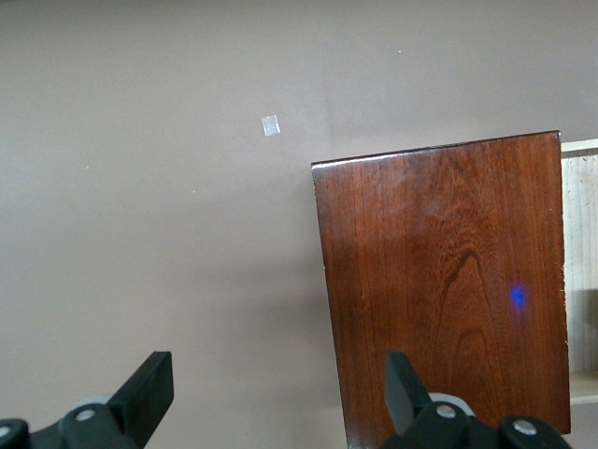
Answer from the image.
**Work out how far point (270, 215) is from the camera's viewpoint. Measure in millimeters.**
596 mm

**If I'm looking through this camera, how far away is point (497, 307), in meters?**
0.392 m

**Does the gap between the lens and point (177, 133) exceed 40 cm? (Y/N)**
Y

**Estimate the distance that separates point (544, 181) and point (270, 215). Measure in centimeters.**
37.7 cm

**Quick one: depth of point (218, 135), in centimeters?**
58.0 cm

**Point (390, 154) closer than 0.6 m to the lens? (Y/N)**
Y

